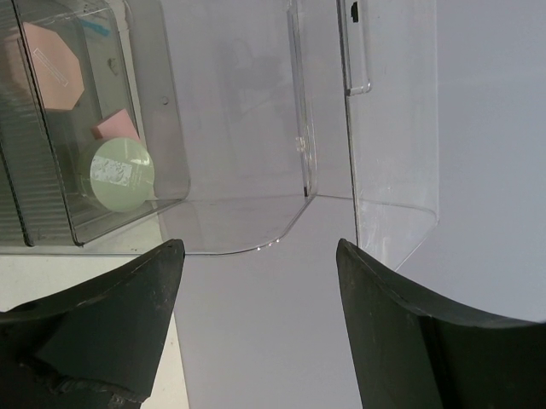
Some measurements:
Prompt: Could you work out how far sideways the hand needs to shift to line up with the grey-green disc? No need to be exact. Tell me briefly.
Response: It's 15 cm to the left.

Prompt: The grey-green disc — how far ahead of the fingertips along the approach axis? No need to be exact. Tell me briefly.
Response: That'd be 15 cm.

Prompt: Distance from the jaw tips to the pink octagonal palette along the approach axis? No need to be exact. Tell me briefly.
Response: 19 cm along the approach axis.

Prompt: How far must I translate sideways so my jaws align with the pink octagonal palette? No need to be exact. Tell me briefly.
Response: Roughly 18 cm to the left.

